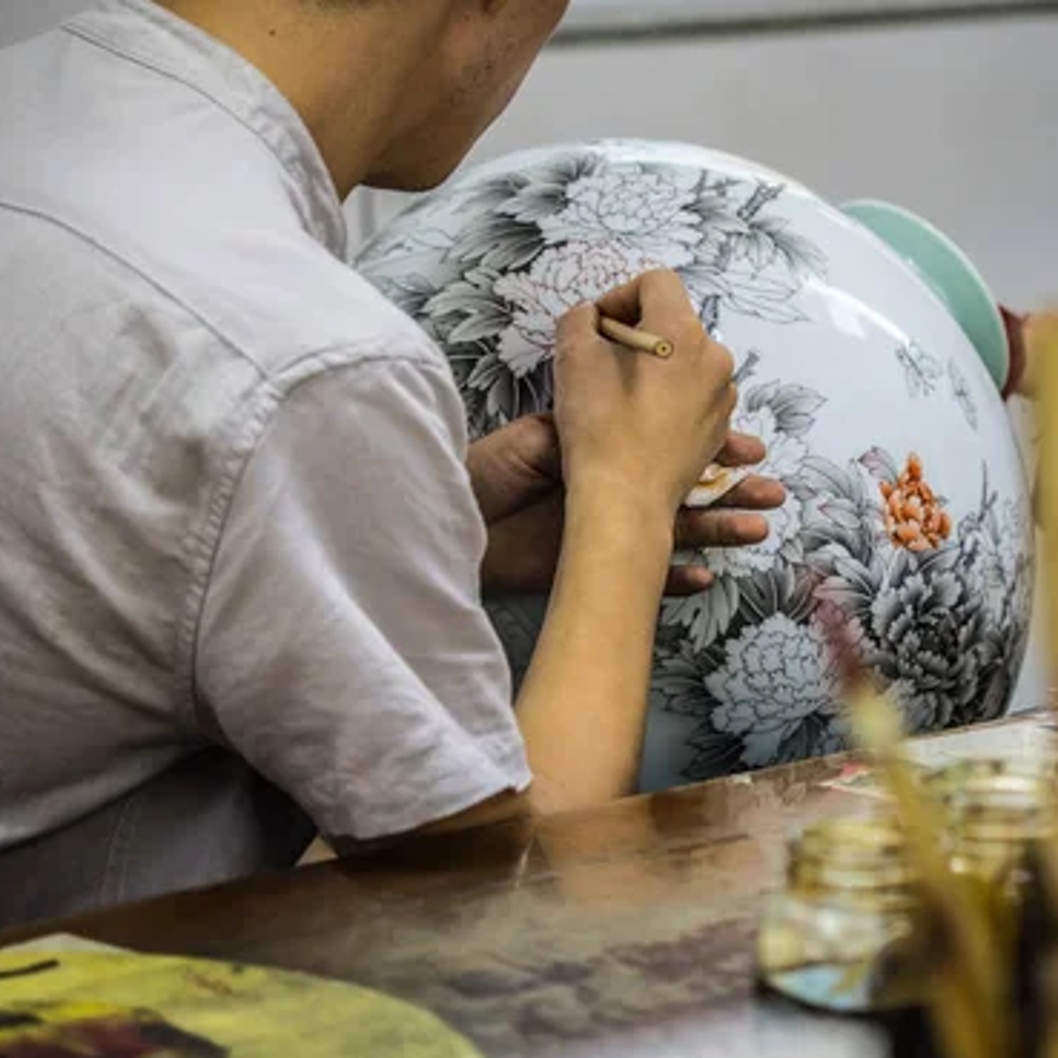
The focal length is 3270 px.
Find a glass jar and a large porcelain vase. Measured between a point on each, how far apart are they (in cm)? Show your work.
Glass jar: at (847, 921), depth ≈ 130.2 cm
Large porcelain vase: at (807, 388), depth ≈ 186.7 cm
Offset in the image plane ≈ 24.4 cm
Depth offset = 186.7 - 130.2 = 56.5 cm
Straight-line distance = sqrt(offset in the image plane^2 + depth offset^2) = sqrt(24.4^2 + 56.5^2) = 61.5 cm
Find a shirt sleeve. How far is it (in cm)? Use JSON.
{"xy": [362, 609], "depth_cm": 157.2}
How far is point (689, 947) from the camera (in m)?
1.40
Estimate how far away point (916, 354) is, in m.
1.91
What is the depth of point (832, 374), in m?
1.86
